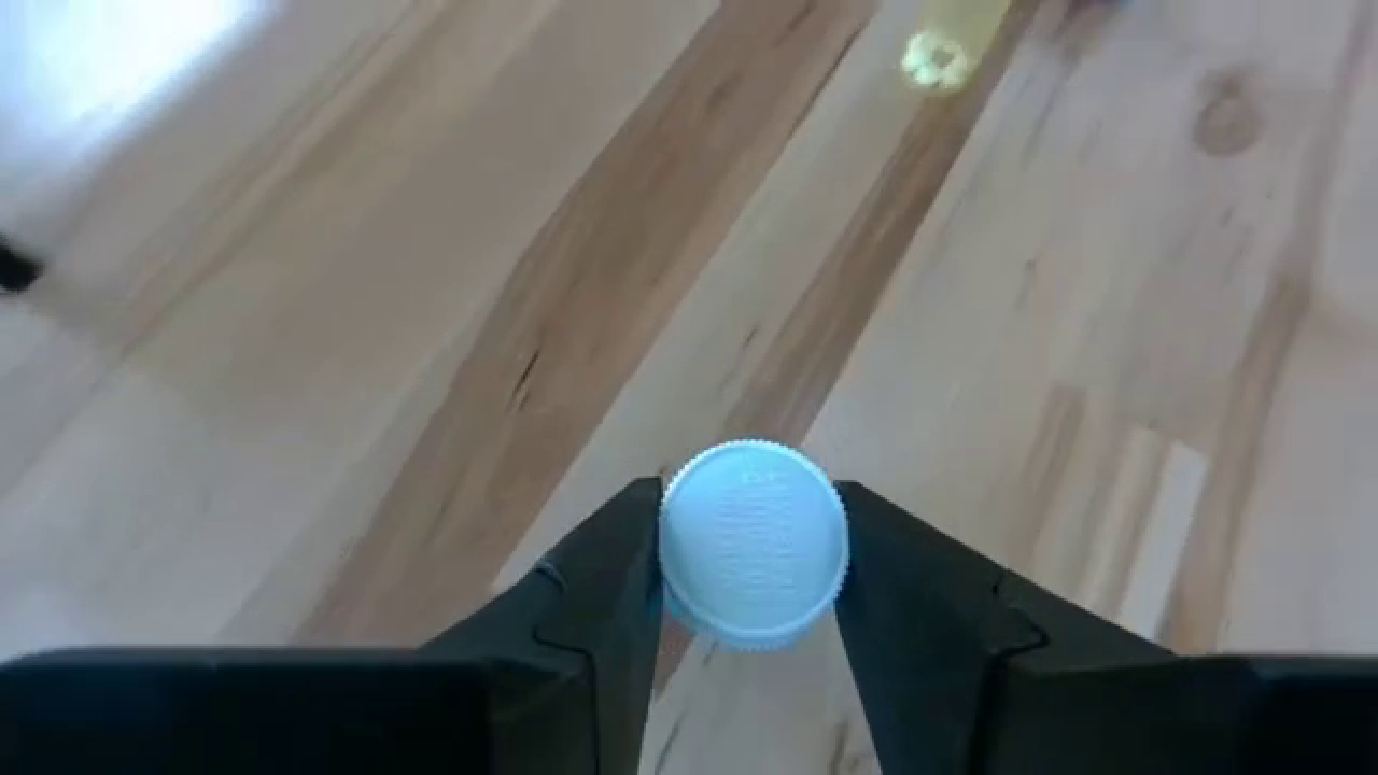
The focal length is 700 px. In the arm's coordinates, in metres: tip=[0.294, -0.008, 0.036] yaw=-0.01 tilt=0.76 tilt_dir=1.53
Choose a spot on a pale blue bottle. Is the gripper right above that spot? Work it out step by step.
Pale blue bottle: pixel (752, 545)
Spot straight below the gripper: (758, 514)
Offset right in the picture ≈ -0.003 m
Offset up in the picture ≈ -0.008 m
Picture right, in the arm's axes = (cos(yaw), sin(yaw)) = (cos(-0.01), sin(-0.01)) = (1.000, -0.010)
Picture up, in the arm's axes = (-sin(yaw), cos(yaw)) = (0.010, 1.000)
Move = offset right · picture right + offset up · picture up = -0.003 · (1.000, -0.010) + (-0.008) · (0.010, 1.000) = (-0.003, -0.008) m
Target = tip + move = (0.294, -0.008) + (-0.003, -0.008) = (0.291, -0.016) m
Distance to move = √((-0.003)² + (-0.008)²) = 0.009 m
Lined up (within 0.02 m)? 0.009 < 0.02, so yes
